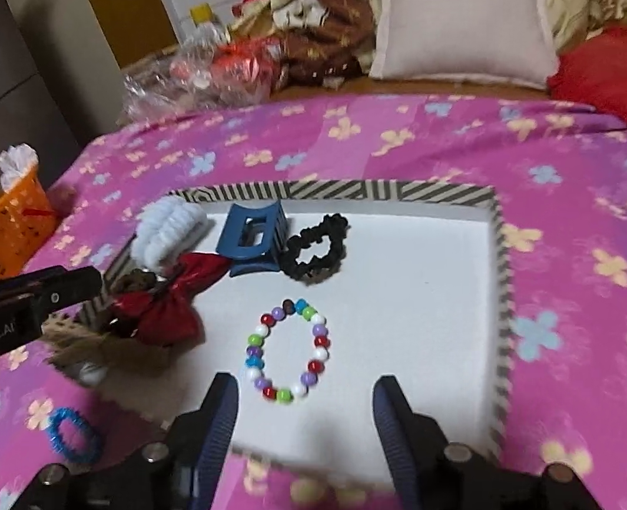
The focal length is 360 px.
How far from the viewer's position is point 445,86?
63.4cm

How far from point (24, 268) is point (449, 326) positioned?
0.616m

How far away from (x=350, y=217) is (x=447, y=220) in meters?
0.086

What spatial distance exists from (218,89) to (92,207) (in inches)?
16.63

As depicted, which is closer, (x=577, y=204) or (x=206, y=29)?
(x=577, y=204)

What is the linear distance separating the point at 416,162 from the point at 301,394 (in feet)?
0.830

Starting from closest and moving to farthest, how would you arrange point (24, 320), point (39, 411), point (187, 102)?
point (24, 320)
point (39, 411)
point (187, 102)

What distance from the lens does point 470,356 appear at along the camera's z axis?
20.2cm

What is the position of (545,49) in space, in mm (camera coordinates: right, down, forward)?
(475, -437, 537)

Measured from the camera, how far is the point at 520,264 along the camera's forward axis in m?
0.245

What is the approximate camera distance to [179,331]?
24.6 centimetres

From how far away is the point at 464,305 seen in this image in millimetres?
229

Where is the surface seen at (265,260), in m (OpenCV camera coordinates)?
(-0.039, 0.004, 0.291)

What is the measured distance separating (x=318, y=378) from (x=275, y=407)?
33 millimetres

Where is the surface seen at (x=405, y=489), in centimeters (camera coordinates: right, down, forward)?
(2.3, 5.5, 7.1)

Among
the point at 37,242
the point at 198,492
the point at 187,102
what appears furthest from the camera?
the point at 187,102

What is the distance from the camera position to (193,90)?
0.828 m

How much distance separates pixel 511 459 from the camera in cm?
15.1

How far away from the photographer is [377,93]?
0.672 m

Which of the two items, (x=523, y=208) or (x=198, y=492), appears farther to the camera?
(x=523, y=208)

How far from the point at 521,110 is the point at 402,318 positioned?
0.365 m

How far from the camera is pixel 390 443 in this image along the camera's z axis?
9.1cm

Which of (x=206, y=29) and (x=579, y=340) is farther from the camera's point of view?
(x=206, y=29)
